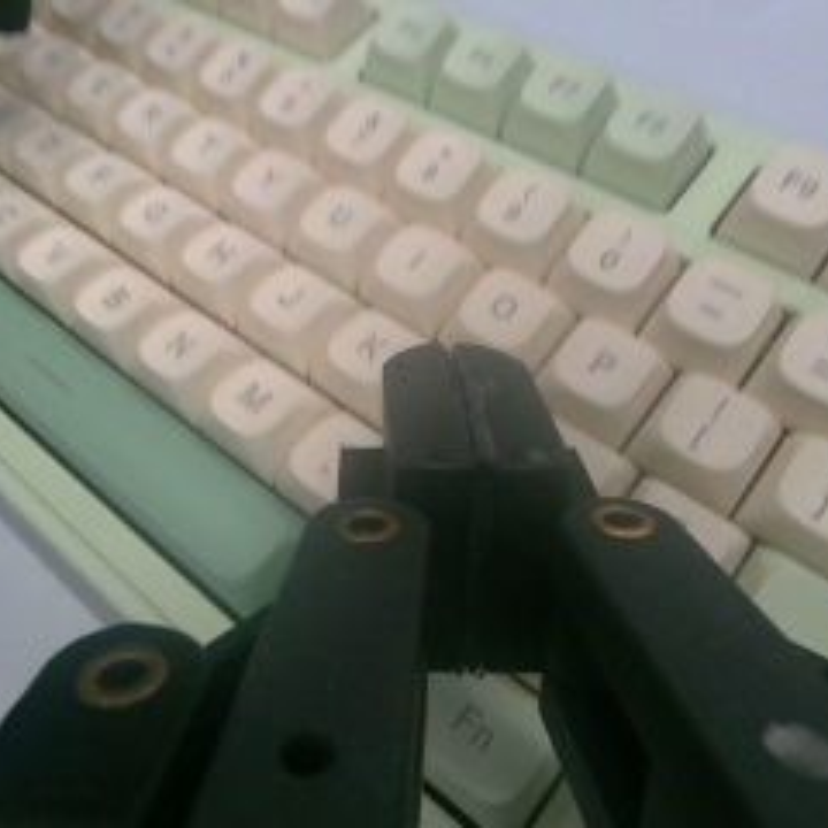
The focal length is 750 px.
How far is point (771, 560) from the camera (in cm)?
10.3
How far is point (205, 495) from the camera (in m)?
0.12
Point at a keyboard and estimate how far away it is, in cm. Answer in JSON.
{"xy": [125, 219], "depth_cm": 14.9}
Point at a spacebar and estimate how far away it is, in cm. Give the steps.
Position in the image: (167, 477)
Opposite edges: (52, 451), (115, 373)
Apparent size = sqrt((115 - 52)^2 + (451 - 373)^2) = 100 px
Physical size ≈ 1.7 cm
Depth = focal length * physical size / apparent size = 750 * 1.7 / 100 = 12.8 cm
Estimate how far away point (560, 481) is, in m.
0.07
